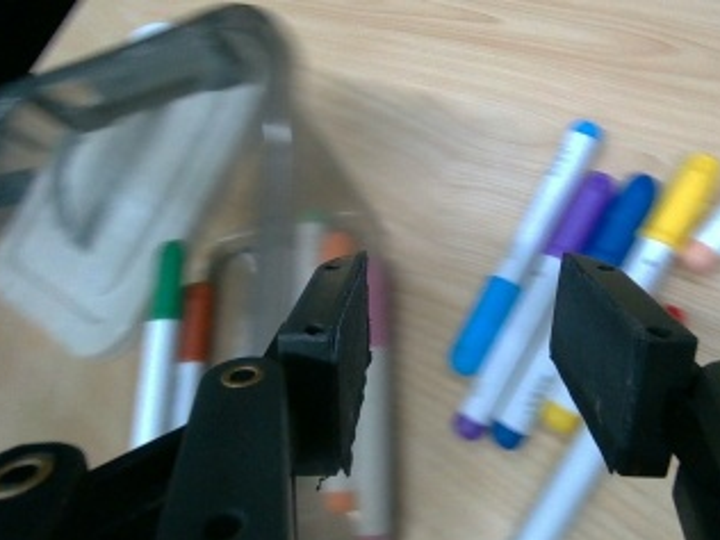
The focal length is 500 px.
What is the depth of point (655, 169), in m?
0.23
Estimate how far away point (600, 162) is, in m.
0.24
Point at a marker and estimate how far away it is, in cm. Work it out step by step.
Pixel: (577, 151)
Edge pixels: (458, 369), (592, 123)
Apparent span = √((592 − 458)² + (369 − 123)²) = 280 px
Real span ≈ 13.4 cm
Distance = focal length × real span / apparent span = 500 × 13.4 / 280 = 23.9 cm
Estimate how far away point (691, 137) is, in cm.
23.2
